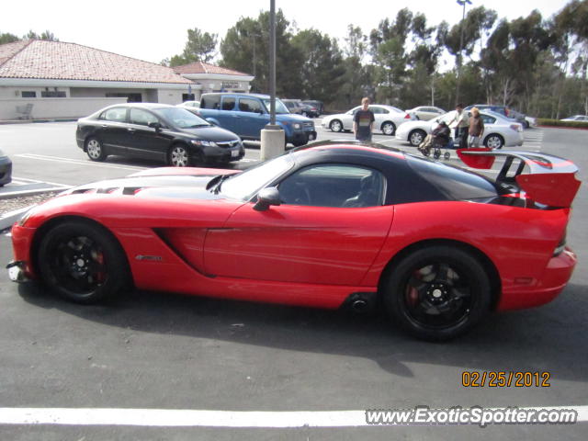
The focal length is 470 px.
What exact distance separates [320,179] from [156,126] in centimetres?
817

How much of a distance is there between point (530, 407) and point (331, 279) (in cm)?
140

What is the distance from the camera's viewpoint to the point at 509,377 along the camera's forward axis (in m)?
2.90

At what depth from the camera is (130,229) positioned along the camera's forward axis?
3467 mm

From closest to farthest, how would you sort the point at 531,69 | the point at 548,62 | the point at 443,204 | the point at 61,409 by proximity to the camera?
the point at 61,409 → the point at 443,204 → the point at 531,69 → the point at 548,62

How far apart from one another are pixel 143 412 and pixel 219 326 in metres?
1.01

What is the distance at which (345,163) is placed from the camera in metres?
3.48

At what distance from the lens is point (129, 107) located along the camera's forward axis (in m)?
11.1

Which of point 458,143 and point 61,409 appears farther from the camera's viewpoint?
point 458,143

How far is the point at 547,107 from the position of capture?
68500mm

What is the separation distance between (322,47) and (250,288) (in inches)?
2658

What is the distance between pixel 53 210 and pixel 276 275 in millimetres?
1799

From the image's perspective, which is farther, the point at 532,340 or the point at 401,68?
the point at 401,68

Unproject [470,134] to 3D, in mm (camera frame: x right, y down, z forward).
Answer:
(4968, -2413, 13195)

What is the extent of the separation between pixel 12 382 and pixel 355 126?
1001 centimetres

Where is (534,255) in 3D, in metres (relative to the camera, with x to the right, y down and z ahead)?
(1.59, 0.23, 3.10)

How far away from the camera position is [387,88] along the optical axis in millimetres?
59125

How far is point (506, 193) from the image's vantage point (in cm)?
365

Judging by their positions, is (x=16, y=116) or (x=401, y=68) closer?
(x=16, y=116)

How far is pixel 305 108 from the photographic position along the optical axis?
37.9 meters

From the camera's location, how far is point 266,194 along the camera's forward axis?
3.25 meters

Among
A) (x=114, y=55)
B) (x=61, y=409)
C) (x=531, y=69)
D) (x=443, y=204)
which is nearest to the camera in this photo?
(x=61, y=409)

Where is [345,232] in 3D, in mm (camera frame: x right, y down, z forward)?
(354, 84, 3199)
